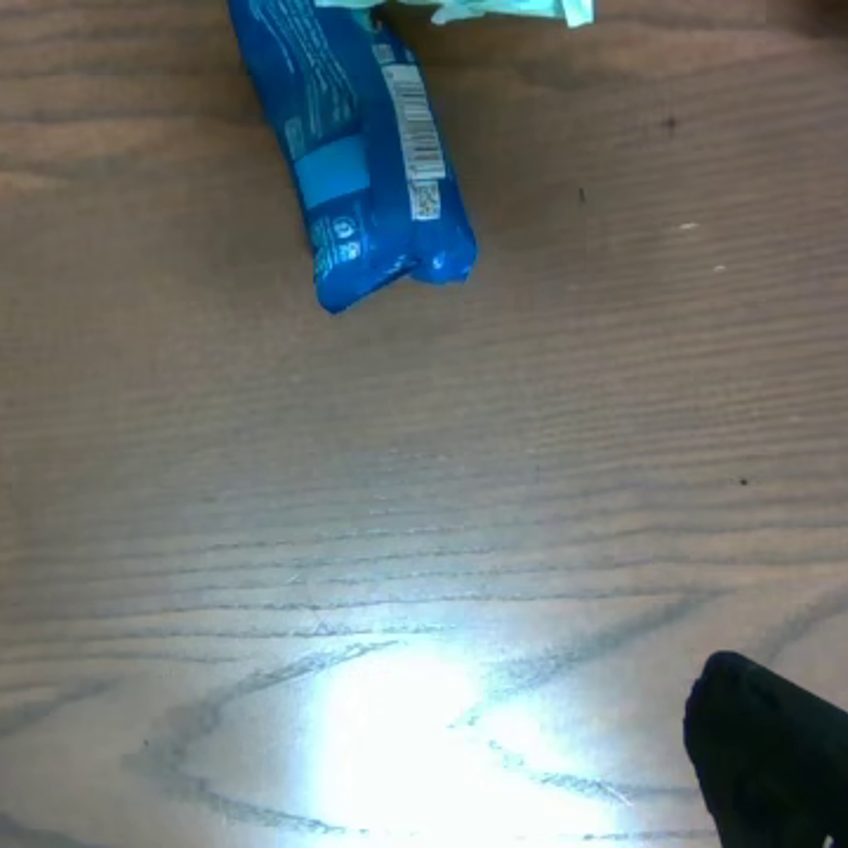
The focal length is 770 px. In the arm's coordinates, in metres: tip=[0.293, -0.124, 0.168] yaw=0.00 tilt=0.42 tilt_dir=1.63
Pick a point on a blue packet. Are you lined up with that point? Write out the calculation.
Blue packet: pixel (338, 74)
Spot straight below the gripper: (330, 502)
Gap right in the picture ≈ 0.002 m
Gap up in the picture ≈ 0.136 m
Picture right, in the arm's axes = (cos(yaw), sin(yaw)) = (cos(0.00), sin(0.00)) = (1.000, 0.000)
Picture up, in the arm's axes = (-sin(yaw), cos(yaw)) = (0.000, 1.000)
Move = gap right × picture right + gap up × picture up = 0.002 × (1.000, 0.000) + 0.136 × (0.000, 1.000) = (0.002, 0.136) m
New position = tip + move = (0.293, -0.124) + (0.002, 0.136) = (0.295, 0.012) m
Distance to move = √(0.002² + 0.136²) = 0.136 m
Lined up (within 0.02 m)? 0.136 ≥ 0.02, so no
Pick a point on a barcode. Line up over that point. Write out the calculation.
Barcode: pixel (403, 83)
Spot straight below the gripper: (330, 502)
Gap right in the picture ≈ 0.022 m
Gap up in the picture ≈ 0.133 m
Picture right, in the arm's axes = (cos(yaw), sin(yaw)) = (cos(0.00), sin(0.00)) = (1.000, 0.000)
Picture up, in the arm's axes = (-sin(yaw), cos(yaw)) = (0.000, 1.000)
Move = gap right × picture right + gap up × picture up = 0.022 × (1.000, 0.000) + 0.133 × (0.000, 1.000) = (0.022, 0.133) m
New position = tip + move = (0.293, -0.124) + (0.022, 0.133) = (0.315, 0.009) m
Distance to move = √(0.022² + 0.133²) = 0.135 m
Already lined up (within 0.02 m)? 0.135 ≥ 0.02, so no
